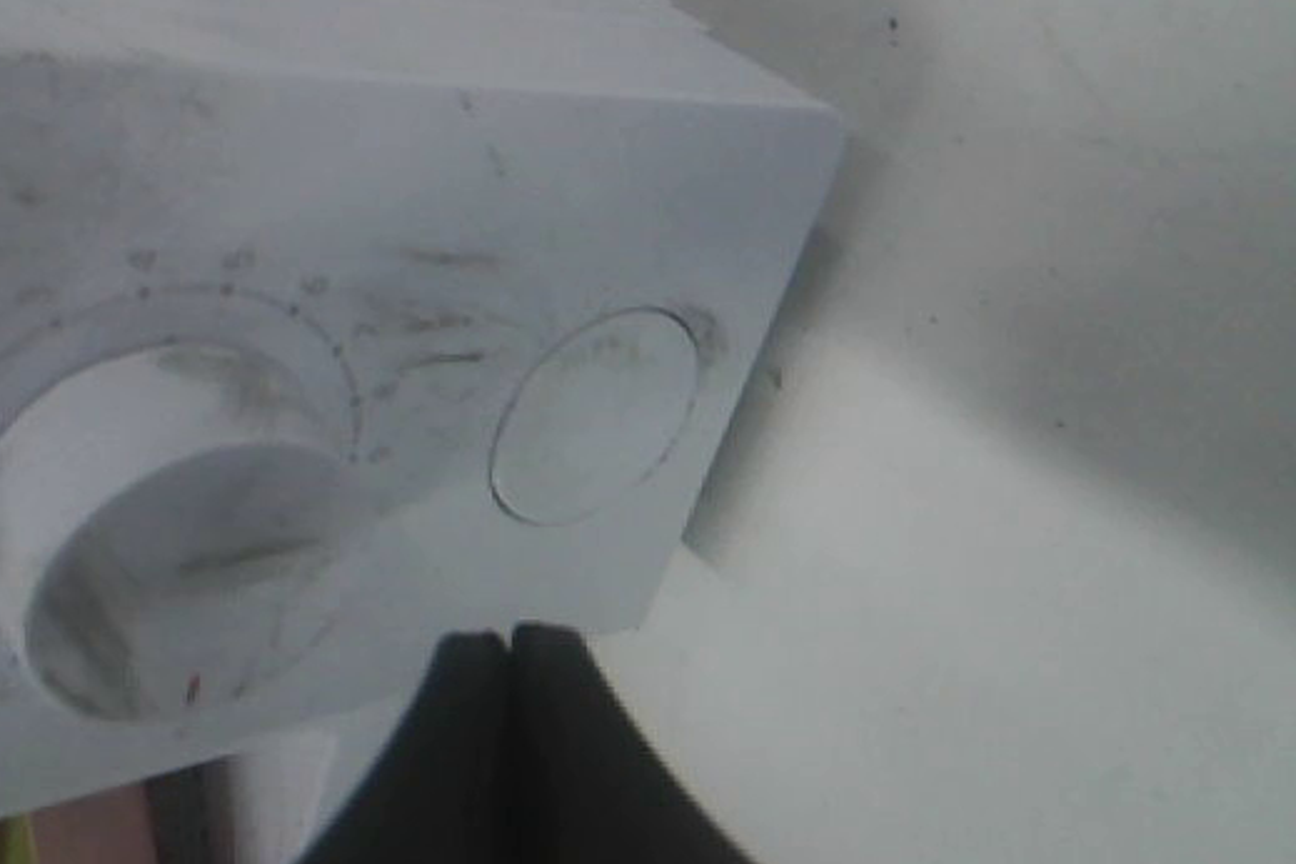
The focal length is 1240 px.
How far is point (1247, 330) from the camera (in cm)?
14.7
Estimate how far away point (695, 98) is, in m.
0.15
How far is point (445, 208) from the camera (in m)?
0.13
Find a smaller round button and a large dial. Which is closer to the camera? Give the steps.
Smaller round button: pixel (600, 410), depth ~ 16.7 cm
Large dial: pixel (163, 525), depth ~ 11.4 cm
Compare the depths: 11.4 < 16.7
Answer: large dial
